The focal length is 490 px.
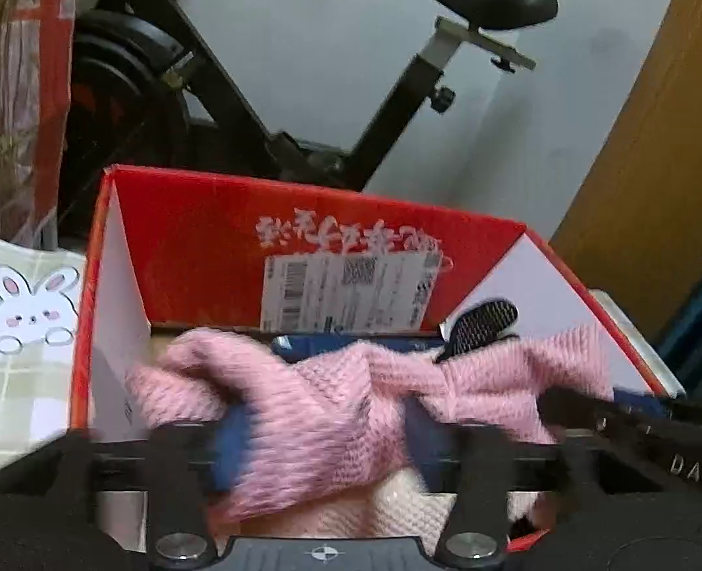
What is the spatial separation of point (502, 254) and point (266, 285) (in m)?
0.19

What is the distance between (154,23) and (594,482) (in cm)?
97.6

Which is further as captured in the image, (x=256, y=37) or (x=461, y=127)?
(x=461, y=127)

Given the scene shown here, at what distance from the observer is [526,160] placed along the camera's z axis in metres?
0.98

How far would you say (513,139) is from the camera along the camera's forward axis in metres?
1.05

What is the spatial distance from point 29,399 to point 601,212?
73.3 centimetres

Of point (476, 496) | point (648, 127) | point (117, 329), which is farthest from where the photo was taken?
point (648, 127)

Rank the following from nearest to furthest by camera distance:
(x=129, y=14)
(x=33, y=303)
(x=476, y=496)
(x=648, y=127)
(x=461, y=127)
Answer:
1. (x=476, y=496)
2. (x=33, y=303)
3. (x=648, y=127)
4. (x=129, y=14)
5. (x=461, y=127)

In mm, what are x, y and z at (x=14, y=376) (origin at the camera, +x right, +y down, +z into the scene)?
(-216, 59, 259)

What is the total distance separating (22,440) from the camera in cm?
23.0

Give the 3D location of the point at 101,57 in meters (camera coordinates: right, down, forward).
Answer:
(-0.473, -0.439, 0.781)

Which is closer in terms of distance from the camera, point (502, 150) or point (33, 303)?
point (33, 303)

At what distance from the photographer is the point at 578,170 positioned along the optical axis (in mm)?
811

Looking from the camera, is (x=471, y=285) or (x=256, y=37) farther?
(x=256, y=37)

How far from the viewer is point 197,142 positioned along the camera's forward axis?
3.130 feet

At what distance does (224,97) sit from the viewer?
2.900 ft

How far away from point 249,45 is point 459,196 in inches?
26.10

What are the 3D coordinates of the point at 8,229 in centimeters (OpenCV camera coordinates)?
(-57.2, -9.3, 67.5)

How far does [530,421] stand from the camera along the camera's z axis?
0.718 feet

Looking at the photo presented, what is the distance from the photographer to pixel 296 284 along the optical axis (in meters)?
0.33

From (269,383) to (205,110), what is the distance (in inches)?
34.66

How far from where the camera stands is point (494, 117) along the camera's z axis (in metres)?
1.15

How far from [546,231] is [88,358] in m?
0.83
